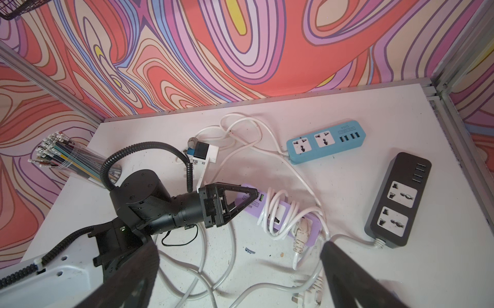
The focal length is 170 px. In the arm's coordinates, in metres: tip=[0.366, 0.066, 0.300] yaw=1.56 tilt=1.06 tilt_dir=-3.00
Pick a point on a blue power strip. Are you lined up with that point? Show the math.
Blue power strip: pixel (325, 143)
Spot straight below the gripper: (279, 268)
Gap right in the picture ≈ 0.133 m
Gap up in the picture ≈ 0.223 m
Picture right, in the arm's axes = (cos(yaw), sin(yaw)) = (cos(1.56), sin(1.56)) = (0.011, 1.000)
Picture up, in the arm's axes = (-sin(yaw), cos(yaw)) = (-1.000, 0.011)
Move = gap right × picture right + gap up × picture up = 0.133 × (0.011, 1.000) + 0.223 × (-1.000, 0.011) = (-0.222, 0.135) m
Goal = tip + move = (0.366, 0.066) + (-0.222, 0.135) = (0.144, 0.201) m
Length of the move = √((-0.222)² + 0.135²) = 0.260 m
Lined up (within 0.02 m)? 0.260 ≥ 0.02, so no
